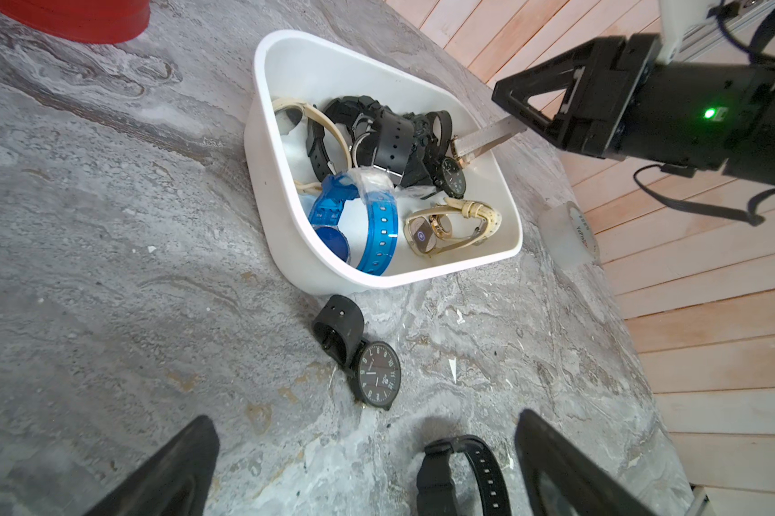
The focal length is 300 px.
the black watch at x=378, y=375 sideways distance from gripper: right by 9 mm
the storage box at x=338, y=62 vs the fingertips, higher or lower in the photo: higher
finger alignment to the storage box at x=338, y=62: left by 19 mm, up by 105 mm
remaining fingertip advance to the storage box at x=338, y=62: 188 mm
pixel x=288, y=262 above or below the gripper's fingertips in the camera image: above
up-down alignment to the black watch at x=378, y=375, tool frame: down by 73 mm
